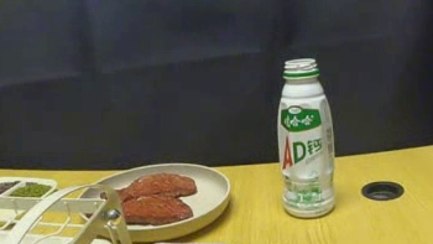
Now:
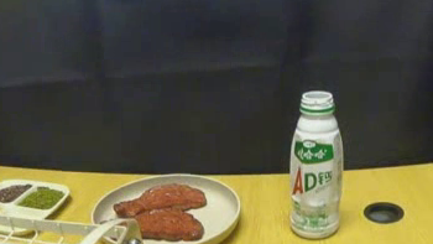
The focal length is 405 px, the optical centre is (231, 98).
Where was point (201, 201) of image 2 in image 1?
[191, 188]
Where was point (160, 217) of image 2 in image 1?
[147, 202]
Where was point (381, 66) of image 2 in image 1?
[370, 48]
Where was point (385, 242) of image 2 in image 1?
[387, 218]
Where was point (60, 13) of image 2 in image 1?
[50, 12]
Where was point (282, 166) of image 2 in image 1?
[273, 149]
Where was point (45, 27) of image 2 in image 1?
[35, 26]
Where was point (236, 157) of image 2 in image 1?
[228, 146]
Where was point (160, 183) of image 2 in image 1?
[149, 173]
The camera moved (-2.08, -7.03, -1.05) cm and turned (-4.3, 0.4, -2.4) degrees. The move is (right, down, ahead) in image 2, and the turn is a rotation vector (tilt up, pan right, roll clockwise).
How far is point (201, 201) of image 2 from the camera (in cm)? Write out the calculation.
Same point in image 1: (191, 188)
Lens distortion: too large to triangulate
Depth: about 55.6 cm
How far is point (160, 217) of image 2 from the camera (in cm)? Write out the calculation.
Same point in image 1: (147, 202)
Lens distortion: too large to triangulate
Depth: about 50.3 cm
